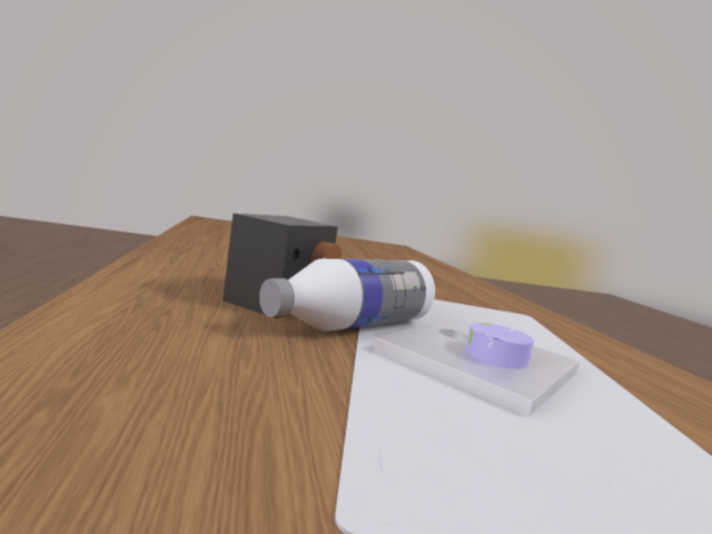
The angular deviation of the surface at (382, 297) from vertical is 8°.
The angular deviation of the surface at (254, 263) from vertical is 0°.
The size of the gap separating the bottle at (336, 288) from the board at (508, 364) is 1.6 cm.
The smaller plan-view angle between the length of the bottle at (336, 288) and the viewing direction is 44°.
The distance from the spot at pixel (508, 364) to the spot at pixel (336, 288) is 14.6 cm.
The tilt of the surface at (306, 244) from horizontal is 90°.
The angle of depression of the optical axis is 9°.
